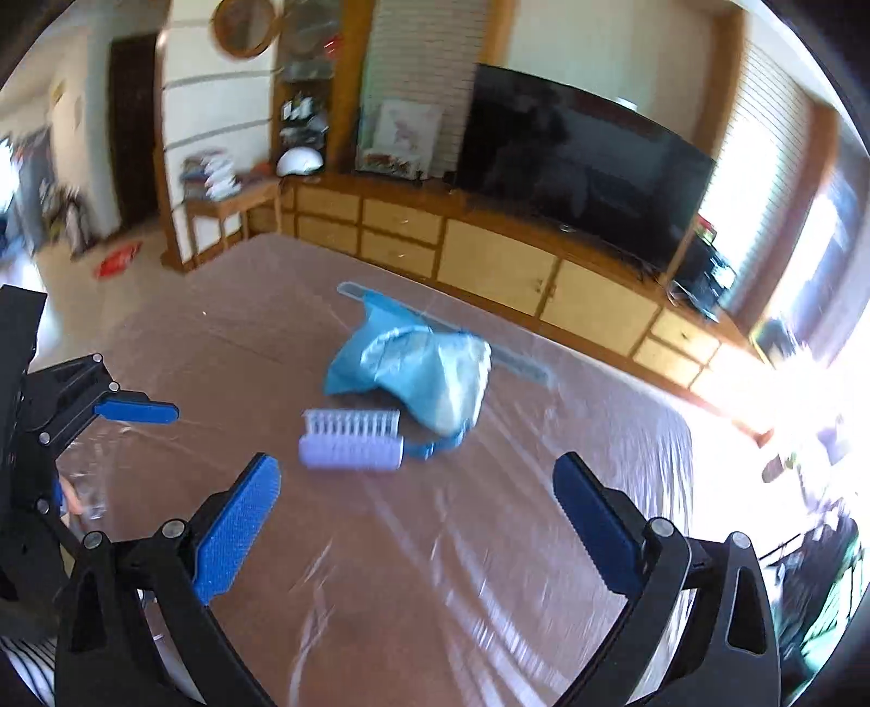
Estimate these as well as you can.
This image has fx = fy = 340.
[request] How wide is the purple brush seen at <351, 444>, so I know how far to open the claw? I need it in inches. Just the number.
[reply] 1.7
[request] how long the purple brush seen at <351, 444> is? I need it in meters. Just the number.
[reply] 0.070
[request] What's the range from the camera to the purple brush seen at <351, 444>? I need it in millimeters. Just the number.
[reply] 214
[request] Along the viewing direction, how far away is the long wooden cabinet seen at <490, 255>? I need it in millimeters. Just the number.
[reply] 1549
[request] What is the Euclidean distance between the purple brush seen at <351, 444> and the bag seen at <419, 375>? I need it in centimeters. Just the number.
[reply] 7.2
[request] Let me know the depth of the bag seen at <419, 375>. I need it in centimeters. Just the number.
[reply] 24.9
